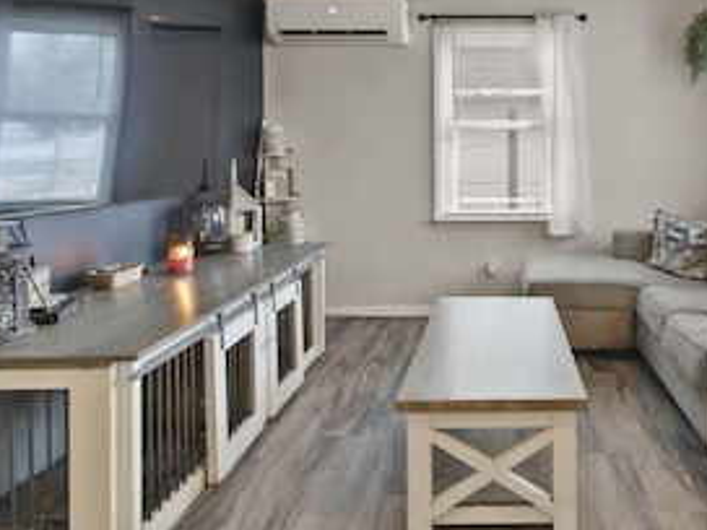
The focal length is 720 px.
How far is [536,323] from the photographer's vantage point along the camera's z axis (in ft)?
10.1

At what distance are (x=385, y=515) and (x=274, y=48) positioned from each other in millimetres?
3539

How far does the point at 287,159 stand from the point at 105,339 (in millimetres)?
2999

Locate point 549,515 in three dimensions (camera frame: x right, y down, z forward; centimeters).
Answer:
(63, 77, 230)

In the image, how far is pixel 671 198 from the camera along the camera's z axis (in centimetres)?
468

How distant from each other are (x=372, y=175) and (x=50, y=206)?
2706mm

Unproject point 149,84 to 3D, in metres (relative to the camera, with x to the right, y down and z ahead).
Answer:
(-0.84, -0.79, 3.26)

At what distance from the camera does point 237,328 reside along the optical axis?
3032 millimetres

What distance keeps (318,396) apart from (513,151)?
2229mm

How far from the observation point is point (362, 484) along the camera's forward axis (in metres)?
2.81

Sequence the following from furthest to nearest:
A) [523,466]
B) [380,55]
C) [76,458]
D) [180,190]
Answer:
1. [380,55]
2. [180,190]
3. [523,466]
4. [76,458]

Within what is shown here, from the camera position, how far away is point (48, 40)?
2574 mm

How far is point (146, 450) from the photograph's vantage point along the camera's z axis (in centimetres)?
262

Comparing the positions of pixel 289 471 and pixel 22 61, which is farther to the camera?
pixel 289 471

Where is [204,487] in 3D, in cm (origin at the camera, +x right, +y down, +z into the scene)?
(-48, 76, 290)

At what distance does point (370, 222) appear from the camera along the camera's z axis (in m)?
5.17

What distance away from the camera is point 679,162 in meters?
4.63

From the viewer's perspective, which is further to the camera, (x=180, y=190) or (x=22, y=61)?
(x=180, y=190)

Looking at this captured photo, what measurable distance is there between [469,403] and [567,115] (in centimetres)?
298

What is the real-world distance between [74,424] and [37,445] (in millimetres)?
766

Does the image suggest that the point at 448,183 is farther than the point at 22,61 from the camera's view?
Yes

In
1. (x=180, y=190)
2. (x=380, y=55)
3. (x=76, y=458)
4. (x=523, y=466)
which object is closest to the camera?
(x=76, y=458)

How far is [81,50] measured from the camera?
275 cm
